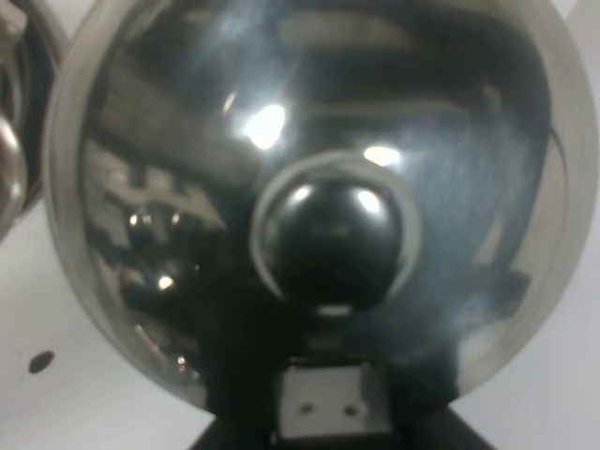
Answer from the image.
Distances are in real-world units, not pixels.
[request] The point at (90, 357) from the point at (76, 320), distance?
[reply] ~24 mm
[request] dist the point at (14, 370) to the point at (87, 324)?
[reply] ~29 mm
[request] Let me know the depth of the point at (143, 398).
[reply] ~265 mm
